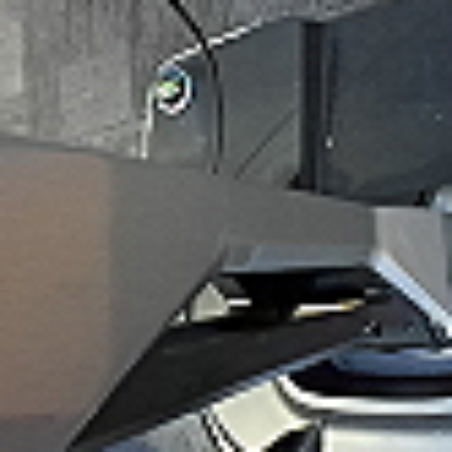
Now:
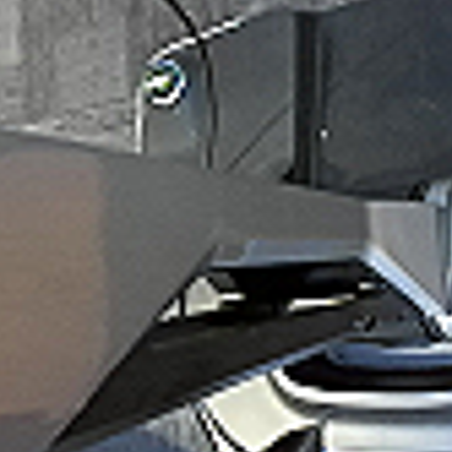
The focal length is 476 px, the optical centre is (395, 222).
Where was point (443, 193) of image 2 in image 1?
[449, 199]
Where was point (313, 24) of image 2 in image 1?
[319, 30]
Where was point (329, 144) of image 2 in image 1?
[334, 150]
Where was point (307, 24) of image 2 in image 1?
[313, 30]
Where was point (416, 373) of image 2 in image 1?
[423, 379]
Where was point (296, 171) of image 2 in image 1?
[302, 177]
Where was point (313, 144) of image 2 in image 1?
[318, 150]
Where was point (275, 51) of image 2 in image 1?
[281, 58]
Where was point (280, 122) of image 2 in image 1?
[285, 127]
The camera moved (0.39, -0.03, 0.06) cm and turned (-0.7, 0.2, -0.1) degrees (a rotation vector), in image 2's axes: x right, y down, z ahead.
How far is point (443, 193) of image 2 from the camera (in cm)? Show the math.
In image 1: (449, 199)
Lens distortion: small
Corrected for the turn = (449, 199) rotated by (0.7, -0.2, 0.1) degrees = (447, 193)
Parallax in x = 447 - 443 = 4 px, too small to triangulate
Depth by eye ≈ 35.5 cm
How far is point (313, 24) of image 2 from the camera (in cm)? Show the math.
In image 1: (319, 30)
Lens distortion: small
Corrected for the turn = (319, 30) rotated by (0.7, -0.2, 0.1) degrees = (317, 23)
Parallax in x = 317 - 313 = 4 px, too small to triangulate
Depth by eye ≈ 55.5 cm
